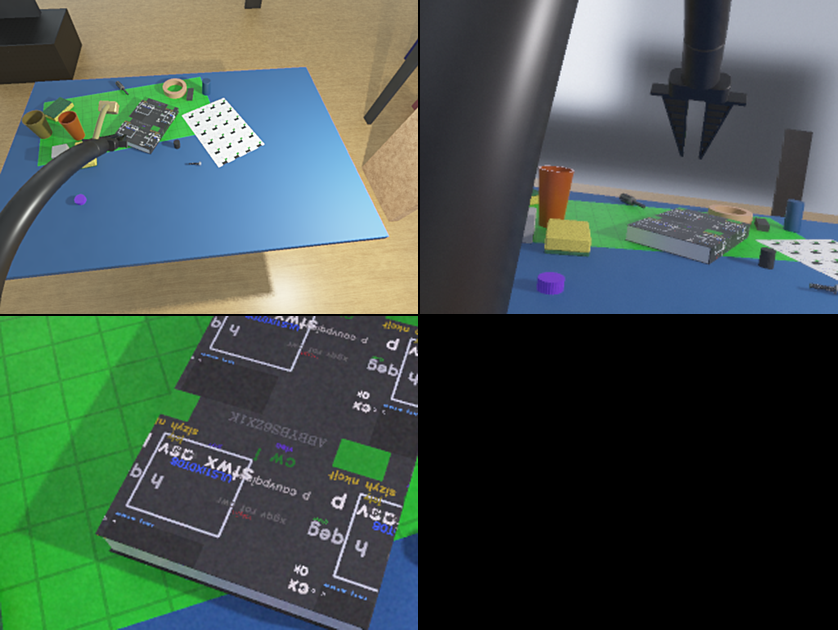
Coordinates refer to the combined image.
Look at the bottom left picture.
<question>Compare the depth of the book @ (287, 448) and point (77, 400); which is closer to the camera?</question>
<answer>the book @ (287, 448)</answer>
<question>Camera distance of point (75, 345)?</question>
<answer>0.413 metres</answer>
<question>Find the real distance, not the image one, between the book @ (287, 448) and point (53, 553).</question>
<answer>0.160 metres</answer>
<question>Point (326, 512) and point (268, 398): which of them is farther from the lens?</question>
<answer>point (268, 398)</answer>
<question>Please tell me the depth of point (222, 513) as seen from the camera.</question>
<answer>0.296 metres</answer>
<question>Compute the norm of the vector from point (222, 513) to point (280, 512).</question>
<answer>0.034 metres</answer>
